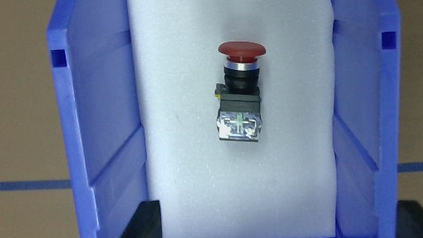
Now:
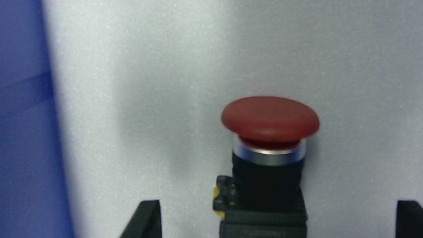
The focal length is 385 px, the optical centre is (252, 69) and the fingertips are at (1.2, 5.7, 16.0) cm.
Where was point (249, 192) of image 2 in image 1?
[232, 85]
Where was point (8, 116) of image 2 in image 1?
[107, 52]
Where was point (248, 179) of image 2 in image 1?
[232, 78]
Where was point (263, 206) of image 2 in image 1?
[239, 92]
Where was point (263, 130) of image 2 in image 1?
[238, 52]
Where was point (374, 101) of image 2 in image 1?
[297, 44]
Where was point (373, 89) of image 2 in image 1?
[296, 37]
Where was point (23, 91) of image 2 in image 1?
[115, 39]
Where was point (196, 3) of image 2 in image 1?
out of view
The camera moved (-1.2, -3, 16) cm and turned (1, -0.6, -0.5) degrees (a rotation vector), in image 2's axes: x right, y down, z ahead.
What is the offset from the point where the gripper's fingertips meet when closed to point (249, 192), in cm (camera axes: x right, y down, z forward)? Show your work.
In image 1: (232, 85)
Lens distortion: small
With the camera's turn undone = (232, 85) rotated by (-1, 0.6, 0.5) degrees = (236, 92)
Shift in y = 92 - 192 = -100 px
Pixels from centre = 92 - 69 = 23 px
Depth = (focal length × move down - pixels from centre × move ahead) / shift = (385 × (-3) - 23 × 16) / (-100) = (-1155 - 368) / (-100) = -1523 / (-100) = 15.2 cm
Right of the camera = (x - centre x) × depth / focal length = (249 - 252) × 15.2 / 385 = -0.1 cm
Down from the camera = (y - centre y) × depth / focal length = (192 - 69) × 15.2 / 385 = 4.9 cm
Offset = (right, down, depth) - fingertips = (-0.1, 4.9, 15.2) - (1.2, 5.7, 16.0) = (-1.3, -0.8, -0.8) cm
Between the fingers? yes
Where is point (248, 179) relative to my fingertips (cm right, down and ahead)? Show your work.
In image 1: (232, 78)
Lens distortion: small
With the camera's turn undone = (232, 78) rotated by (-1, 0.6, 0.5) degrees = (236, 85)
Shift in y = 85 - 179 = -94 px
Pixels from centre = 85 - 69 = 16 px
Depth = (focal length × move down - pixels from centre × move ahead) / shift = (385 × (-3) - 16 × 16) / (-94) = (-1155 - 256) / (-94) = -1411 / (-94) = 15.0 cm
Right of the camera = (x - centre x) × depth / focal length = (248 - 252) × 15.0 / 385 = -0.2 cm
Down from the camera = (y - centre y) × depth / focal length = (179 - 69) × 15.0 / 385 = 4.3 cm
Offset = (right, down, depth) - fingertips = (-0.2, 4.3, 15.0) - (1.2, 5.7, 16.0) = (-1.4, -1.4, -1.0) cm
Between the fingers? maybe
